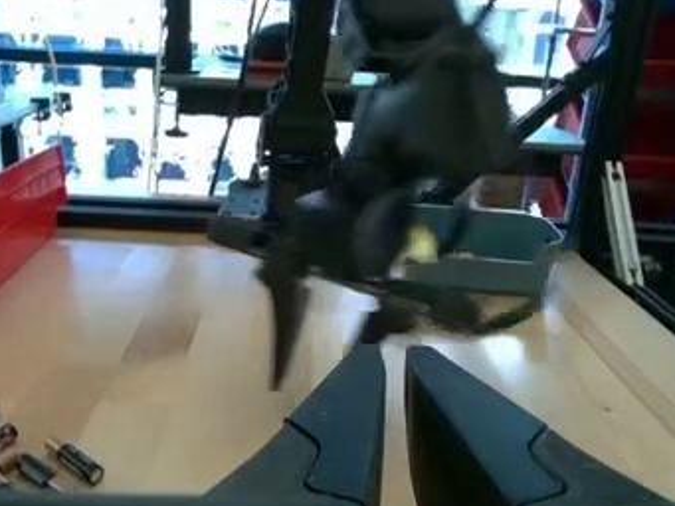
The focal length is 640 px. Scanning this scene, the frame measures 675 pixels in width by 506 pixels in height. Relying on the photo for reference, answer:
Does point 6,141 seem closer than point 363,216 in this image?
No

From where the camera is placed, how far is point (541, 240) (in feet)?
2.319

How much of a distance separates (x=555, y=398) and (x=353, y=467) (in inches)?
17.18

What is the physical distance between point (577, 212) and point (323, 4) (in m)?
0.398

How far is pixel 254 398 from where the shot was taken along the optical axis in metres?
0.433

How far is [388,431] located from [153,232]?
1.468 feet

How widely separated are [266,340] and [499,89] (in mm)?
277

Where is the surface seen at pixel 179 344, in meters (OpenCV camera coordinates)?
(-0.124, 0.072, 0.497)

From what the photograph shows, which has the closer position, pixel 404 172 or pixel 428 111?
pixel 428 111

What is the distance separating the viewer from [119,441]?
0.378m

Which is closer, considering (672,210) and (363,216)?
(363,216)

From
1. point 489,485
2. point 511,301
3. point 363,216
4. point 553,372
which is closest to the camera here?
point 489,485

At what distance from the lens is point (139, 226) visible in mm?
757

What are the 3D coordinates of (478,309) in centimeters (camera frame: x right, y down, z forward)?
(8.1, 3.3, 37.3)

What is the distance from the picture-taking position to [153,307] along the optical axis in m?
0.561

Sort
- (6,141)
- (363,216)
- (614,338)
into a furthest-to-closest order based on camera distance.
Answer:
(6,141) → (614,338) → (363,216)

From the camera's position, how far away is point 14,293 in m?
0.567

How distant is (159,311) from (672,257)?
24.38 inches

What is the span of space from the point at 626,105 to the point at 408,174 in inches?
19.45

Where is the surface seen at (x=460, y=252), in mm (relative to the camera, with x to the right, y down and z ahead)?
(138, -1, 733)

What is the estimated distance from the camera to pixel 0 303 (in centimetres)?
54.4

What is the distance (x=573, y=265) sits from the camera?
75.2 cm

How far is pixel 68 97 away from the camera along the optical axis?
319.4 centimetres
